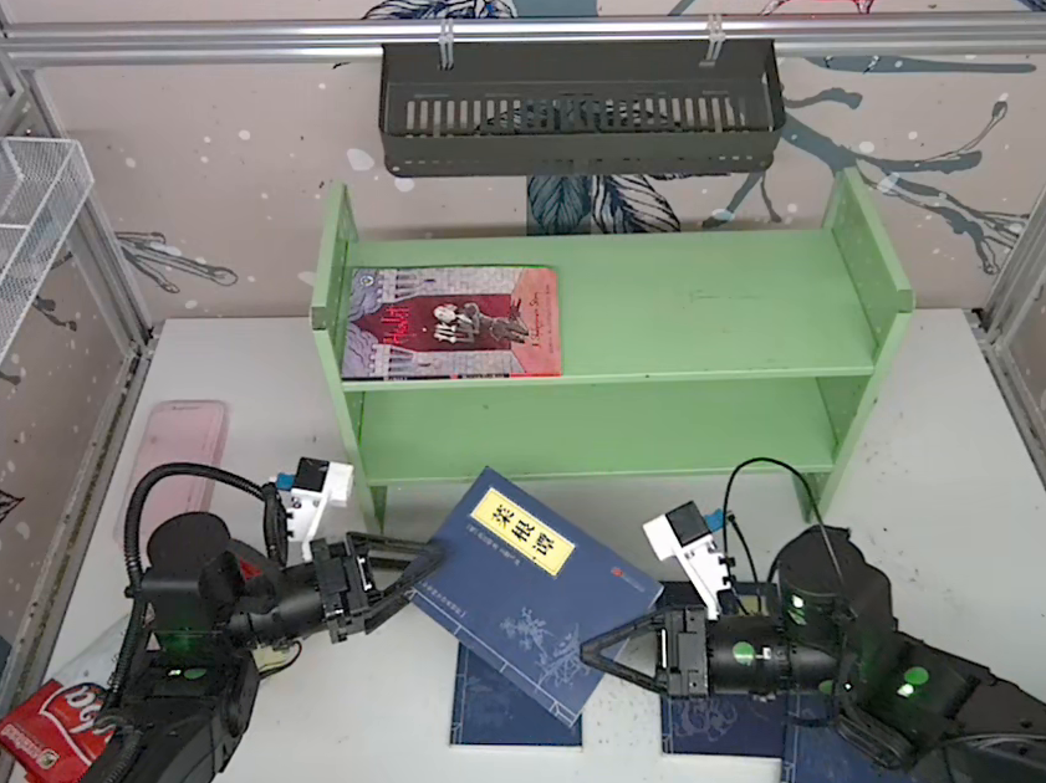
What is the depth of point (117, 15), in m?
0.923
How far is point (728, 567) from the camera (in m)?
0.700
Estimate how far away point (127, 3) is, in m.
0.939
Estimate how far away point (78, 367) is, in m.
1.142
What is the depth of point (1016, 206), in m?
1.135
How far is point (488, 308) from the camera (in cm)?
85.1
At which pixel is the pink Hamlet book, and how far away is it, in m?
(398, 325), 0.838 m
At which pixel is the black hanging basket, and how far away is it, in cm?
(484, 116), 107.3 cm
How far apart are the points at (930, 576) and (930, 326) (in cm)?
38.7
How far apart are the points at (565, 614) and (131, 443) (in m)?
0.653
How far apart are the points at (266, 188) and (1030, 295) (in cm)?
100.1
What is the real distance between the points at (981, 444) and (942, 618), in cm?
25.7
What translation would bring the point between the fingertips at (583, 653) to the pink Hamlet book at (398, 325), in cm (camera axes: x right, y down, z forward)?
-16.3, -26.9, 12.7
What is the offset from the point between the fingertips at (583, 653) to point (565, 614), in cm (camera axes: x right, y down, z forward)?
-1.4, -2.7, 1.5
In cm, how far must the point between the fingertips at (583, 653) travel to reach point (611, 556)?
7.9
